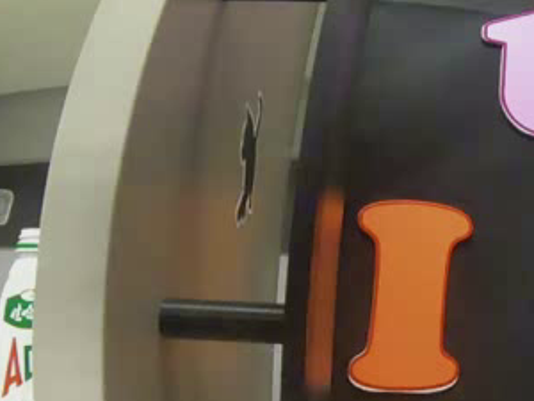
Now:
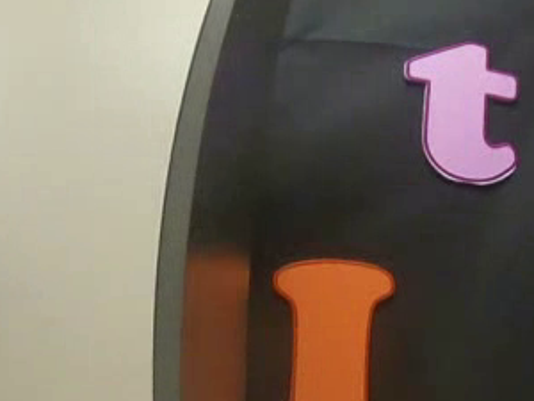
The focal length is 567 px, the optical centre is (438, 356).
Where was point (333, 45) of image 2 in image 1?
[415, 8]
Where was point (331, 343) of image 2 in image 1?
[411, 281]
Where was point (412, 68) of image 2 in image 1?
[489, 31]
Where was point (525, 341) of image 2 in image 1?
out of view
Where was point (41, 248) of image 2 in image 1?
hidden
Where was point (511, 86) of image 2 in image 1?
out of view
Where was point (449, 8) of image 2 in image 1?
out of view
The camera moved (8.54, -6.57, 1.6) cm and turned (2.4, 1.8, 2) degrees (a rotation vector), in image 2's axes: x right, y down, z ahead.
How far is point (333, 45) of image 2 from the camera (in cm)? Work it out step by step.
Same point in image 1: (415, 8)
Lens distortion: too large to triangulate
Depth ~ 83.6 cm
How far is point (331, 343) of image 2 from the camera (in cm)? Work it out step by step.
Same point in image 1: (411, 281)
Lens distortion: too large to triangulate
Depth ~ 82.2 cm
